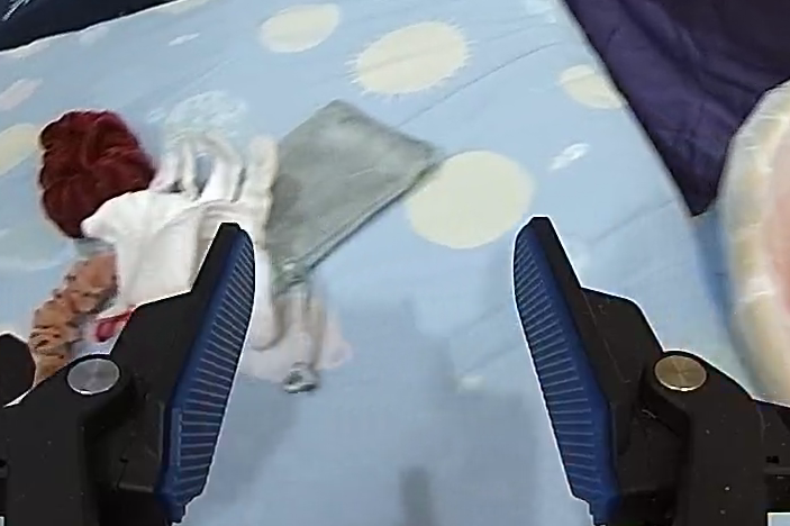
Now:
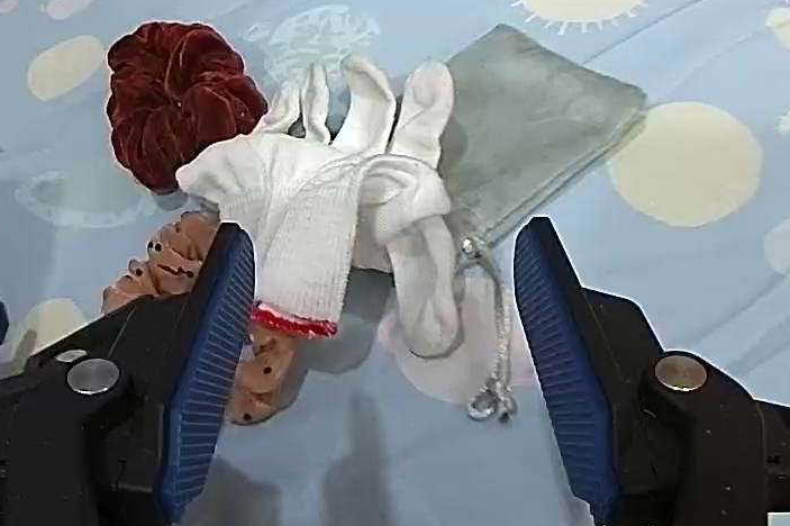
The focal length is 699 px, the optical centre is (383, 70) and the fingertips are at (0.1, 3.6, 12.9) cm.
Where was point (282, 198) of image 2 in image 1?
[151, 237]
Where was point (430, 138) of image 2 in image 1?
[262, 190]
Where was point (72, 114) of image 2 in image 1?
[14, 185]
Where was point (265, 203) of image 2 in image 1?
[144, 241]
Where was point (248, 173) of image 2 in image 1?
[133, 220]
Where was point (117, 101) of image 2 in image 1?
[46, 173]
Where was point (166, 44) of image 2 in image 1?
[82, 128]
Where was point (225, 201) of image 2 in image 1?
[118, 241]
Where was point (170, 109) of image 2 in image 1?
[83, 177]
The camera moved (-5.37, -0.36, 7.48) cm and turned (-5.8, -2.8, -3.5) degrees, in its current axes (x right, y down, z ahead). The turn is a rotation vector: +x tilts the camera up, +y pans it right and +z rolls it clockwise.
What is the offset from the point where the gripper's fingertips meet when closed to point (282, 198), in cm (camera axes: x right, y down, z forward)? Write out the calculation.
Same point in image 1: (151, 237)
Lens distortion: too large to triangulate
Depth ≈ 20.1 cm
Right of the camera = (x - centre x) * depth / focal length = (282 - 383) * 20.1 / 699 = -2.9 cm
Down from the camera = (y - centre y) * depth / focal length = (198 - 70) * 20.1 / 699 = 3.7 cm
Offset = (right, down, depth) - fingertips = (-2.9, 3.7, 20.1) - (0.1, 3.6, 12.9) = (-3.0, 0.1, 7.2) cm
Between the fingers? no
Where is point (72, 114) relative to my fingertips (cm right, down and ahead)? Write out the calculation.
Same point in image 1: (14, 185)
Lens distortion: too large to triangulate
Depth ≈ 30.2 cm
Right of the camera ≈ -14.5 cm
Down from the camera ≈ 2.0 cm
Offset = (right, down, depth) - fingertips = (-14.5, 2.0, 30.2) - (0.1, 3.6, 12.9) = (-14.6, -1.6, 17.3) cm
Between the fingers? no
